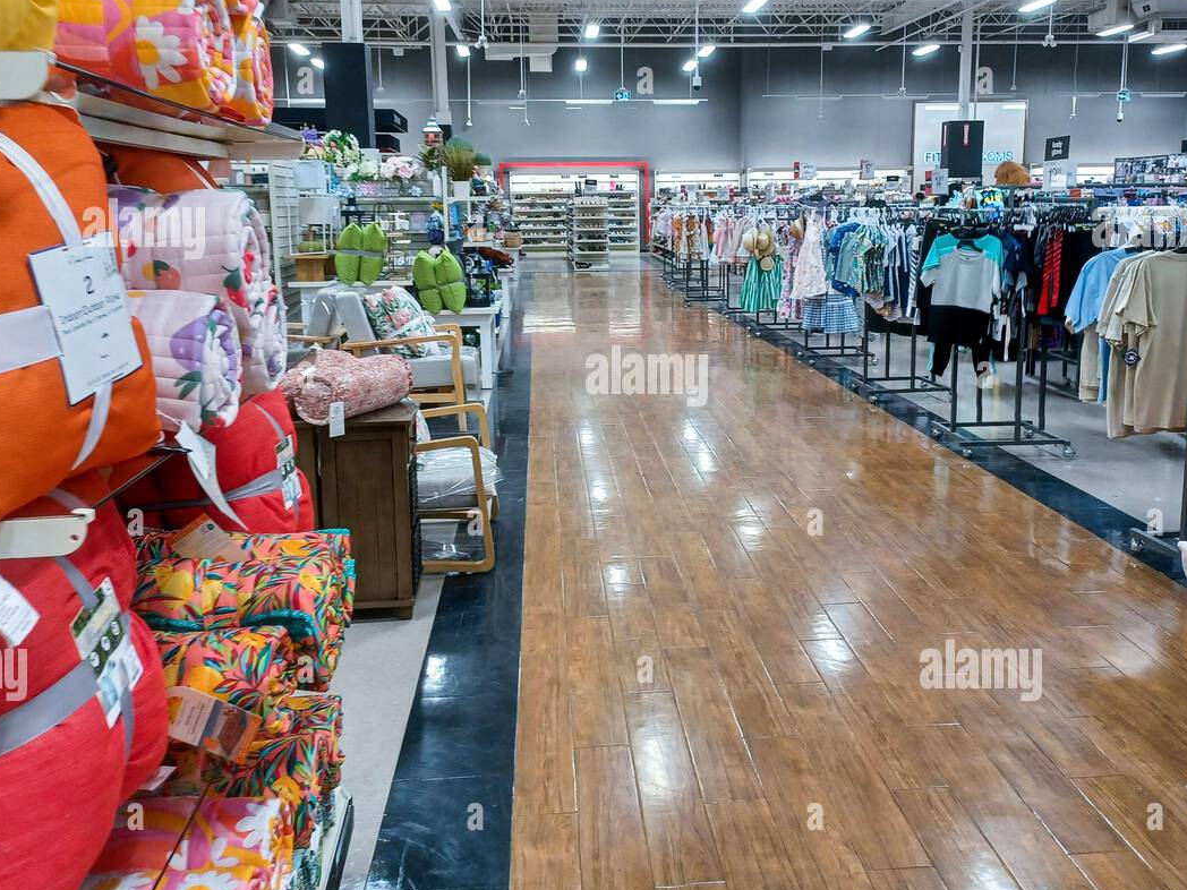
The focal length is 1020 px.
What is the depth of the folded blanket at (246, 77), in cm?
165.2
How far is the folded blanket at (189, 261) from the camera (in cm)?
141.6
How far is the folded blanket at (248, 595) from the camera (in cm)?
154.6
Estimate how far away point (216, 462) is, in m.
1.672
